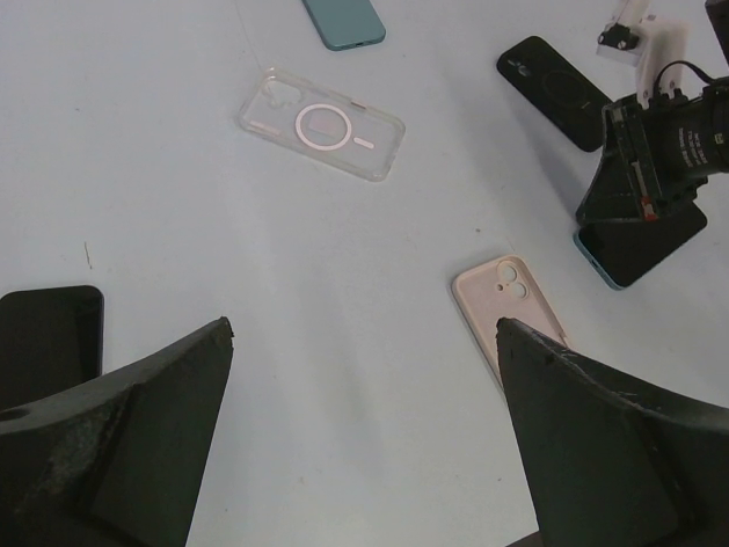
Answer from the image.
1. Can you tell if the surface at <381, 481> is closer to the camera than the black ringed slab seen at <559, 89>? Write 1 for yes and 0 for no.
1
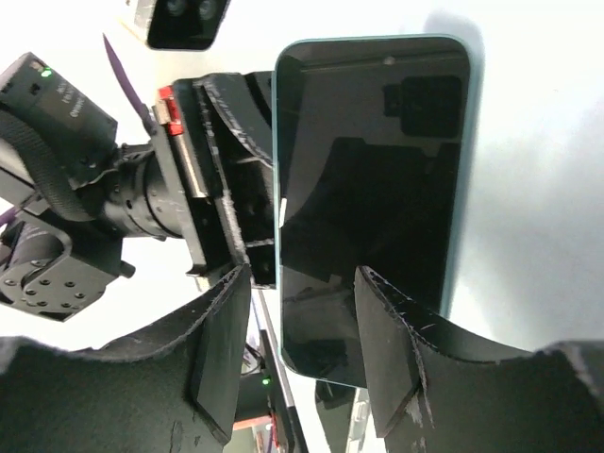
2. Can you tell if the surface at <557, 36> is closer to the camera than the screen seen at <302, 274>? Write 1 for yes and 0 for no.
1
